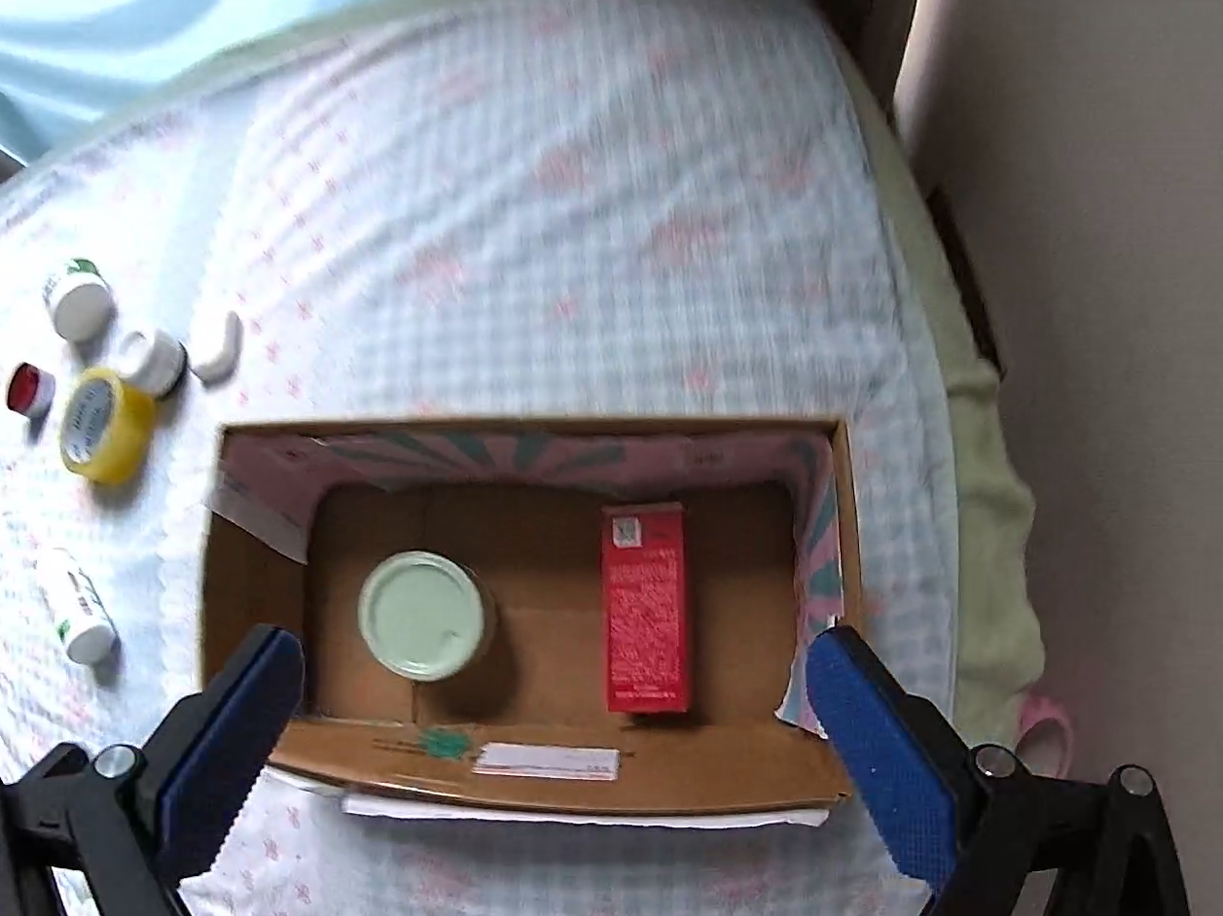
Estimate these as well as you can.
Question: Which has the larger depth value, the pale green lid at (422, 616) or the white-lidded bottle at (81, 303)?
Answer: white-lidded bottle

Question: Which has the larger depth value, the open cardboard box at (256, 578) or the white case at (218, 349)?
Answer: white case

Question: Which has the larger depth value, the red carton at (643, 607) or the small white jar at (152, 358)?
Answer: small white jar

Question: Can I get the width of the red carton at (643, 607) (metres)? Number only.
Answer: 0.043

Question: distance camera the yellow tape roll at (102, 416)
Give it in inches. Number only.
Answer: 16.6

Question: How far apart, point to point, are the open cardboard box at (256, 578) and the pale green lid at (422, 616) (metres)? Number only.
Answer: 0.101

